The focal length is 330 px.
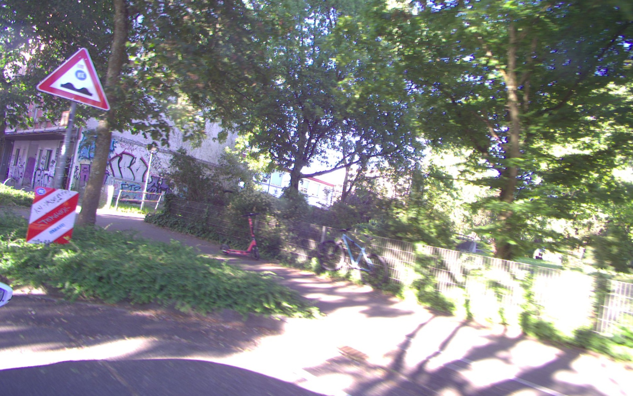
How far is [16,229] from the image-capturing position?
5399 mm

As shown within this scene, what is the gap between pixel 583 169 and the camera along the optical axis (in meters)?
6.94

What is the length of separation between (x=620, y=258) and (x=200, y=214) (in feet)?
42.0

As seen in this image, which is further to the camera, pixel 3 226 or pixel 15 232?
pixel 3 226

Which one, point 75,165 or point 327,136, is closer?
point 327,136

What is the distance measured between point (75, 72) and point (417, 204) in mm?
7353

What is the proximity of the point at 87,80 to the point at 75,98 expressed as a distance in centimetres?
31

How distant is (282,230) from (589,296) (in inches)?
269

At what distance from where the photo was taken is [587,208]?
598cm

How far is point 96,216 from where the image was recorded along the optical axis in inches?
245

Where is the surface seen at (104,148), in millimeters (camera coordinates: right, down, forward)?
(-4089, -1073, 6229)

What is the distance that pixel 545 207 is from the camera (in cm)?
633

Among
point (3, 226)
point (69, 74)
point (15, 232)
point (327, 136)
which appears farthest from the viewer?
point (327, 136)

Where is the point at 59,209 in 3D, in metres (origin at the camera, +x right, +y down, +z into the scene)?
(-3.62, 0.03, 4.55)

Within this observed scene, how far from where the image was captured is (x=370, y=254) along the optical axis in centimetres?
729

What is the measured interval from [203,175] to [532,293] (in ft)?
36.7

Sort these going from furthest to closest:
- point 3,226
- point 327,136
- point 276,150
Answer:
point 327,136 → point 276,150 → point 3,226

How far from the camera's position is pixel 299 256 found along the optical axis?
31.1ft

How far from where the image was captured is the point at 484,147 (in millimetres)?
9333

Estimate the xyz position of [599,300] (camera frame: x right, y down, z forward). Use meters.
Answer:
(4.93, 1.57, 5.68)

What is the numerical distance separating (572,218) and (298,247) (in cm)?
641

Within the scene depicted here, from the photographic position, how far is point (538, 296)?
6779 mm

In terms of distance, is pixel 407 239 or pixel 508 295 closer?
pixel 508 295
